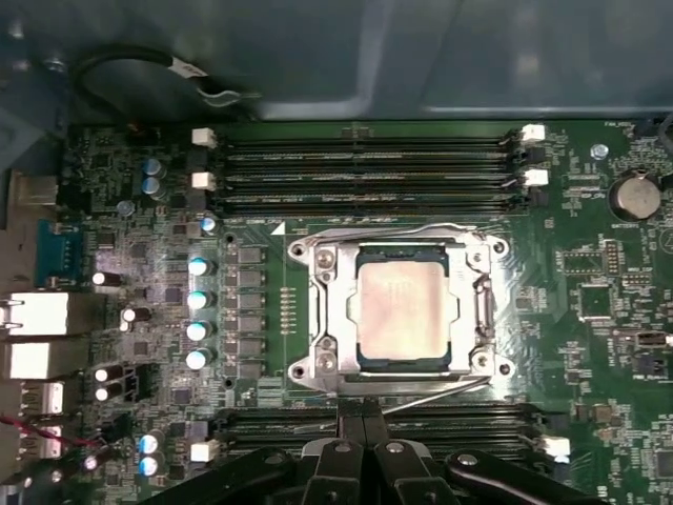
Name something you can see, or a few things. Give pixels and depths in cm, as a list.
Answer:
- cpu cover [327,317]: 18.8 cm

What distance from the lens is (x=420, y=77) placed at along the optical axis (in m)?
0.167

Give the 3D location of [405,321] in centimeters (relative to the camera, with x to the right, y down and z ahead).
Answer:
(3.1, 2.8, 18.4)

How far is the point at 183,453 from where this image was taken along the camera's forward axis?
185 mm

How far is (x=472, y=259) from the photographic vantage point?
0.190 metres

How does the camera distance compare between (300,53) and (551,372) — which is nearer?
(300,53)

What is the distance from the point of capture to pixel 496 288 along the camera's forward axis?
194 mm

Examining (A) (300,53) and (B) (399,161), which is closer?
(A) (300,53)

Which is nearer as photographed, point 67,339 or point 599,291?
point 67,339

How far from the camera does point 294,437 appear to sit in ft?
0.603

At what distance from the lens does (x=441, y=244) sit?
19.0cm

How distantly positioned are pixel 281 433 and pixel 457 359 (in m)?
0.085

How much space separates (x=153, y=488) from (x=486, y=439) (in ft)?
0.492

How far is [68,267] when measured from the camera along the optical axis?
0.617ft

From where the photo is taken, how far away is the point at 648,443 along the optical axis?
0.188 meters

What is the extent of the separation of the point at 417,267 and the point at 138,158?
0.465 feet

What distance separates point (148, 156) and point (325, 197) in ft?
0.286

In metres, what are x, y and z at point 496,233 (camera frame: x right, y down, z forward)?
(0.077, -0.011, 0.197)
